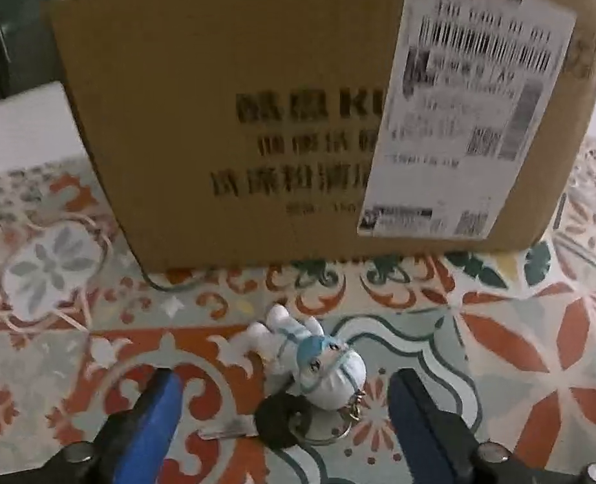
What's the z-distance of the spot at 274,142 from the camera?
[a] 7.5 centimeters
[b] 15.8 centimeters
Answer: [b]
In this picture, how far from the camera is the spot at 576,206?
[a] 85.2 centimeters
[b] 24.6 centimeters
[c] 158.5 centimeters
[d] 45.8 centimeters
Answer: [b]
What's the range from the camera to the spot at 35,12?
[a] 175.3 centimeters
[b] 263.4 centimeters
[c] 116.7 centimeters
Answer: [c]
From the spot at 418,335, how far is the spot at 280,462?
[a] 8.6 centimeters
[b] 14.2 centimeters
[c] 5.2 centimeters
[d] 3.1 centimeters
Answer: [a]
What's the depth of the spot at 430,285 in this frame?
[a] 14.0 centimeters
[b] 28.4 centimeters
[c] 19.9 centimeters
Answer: [c]
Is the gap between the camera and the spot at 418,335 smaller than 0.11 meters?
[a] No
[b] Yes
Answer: [a]
